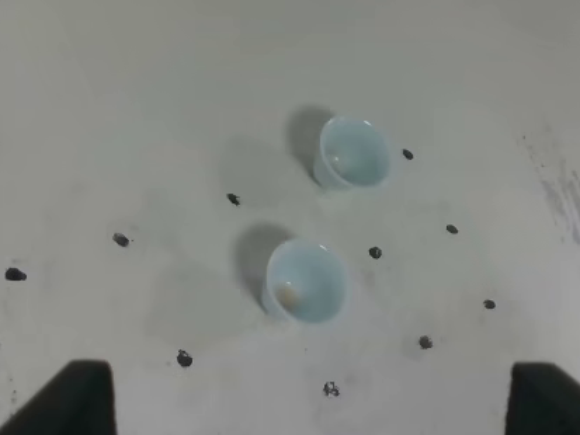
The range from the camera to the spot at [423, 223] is 64.6 centimeters.
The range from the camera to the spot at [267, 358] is 54.6 centimeters.
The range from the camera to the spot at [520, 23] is 78.4 centimeters.
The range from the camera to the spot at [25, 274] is 49.6 centimeters.
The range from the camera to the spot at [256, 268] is 56.5 centimeters.
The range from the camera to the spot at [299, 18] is 66.0 centimeters.
